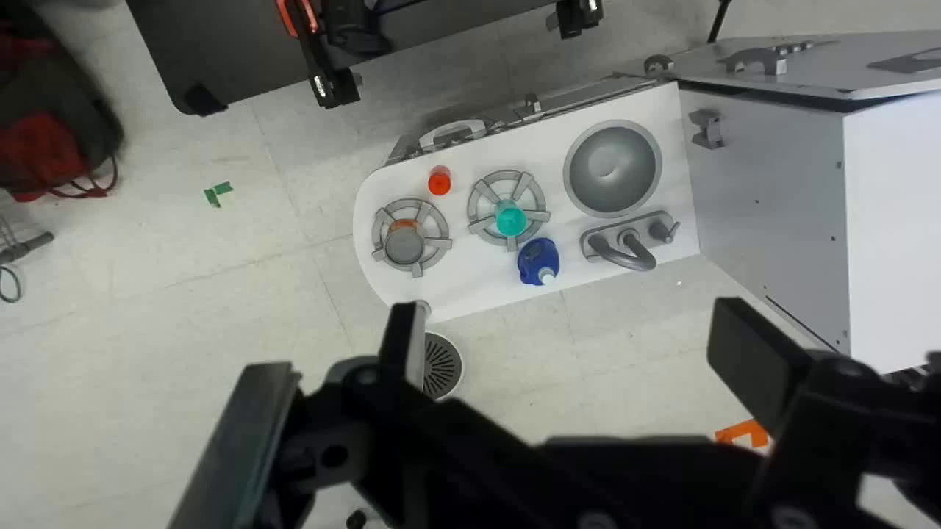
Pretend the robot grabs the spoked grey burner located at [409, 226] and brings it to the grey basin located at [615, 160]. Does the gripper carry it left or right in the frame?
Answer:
right
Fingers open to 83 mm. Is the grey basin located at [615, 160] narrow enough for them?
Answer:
no
